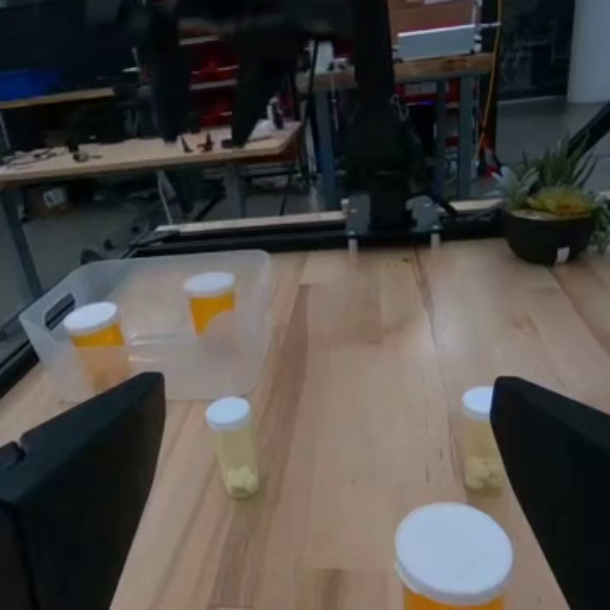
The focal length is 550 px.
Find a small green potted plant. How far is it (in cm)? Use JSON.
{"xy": [560, 219], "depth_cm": 57.9}
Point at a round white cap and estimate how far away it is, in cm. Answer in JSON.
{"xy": [227, 412], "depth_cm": 32.7}
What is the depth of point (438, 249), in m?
0.691
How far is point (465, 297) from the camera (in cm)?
56.4
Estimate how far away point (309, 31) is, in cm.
34.5
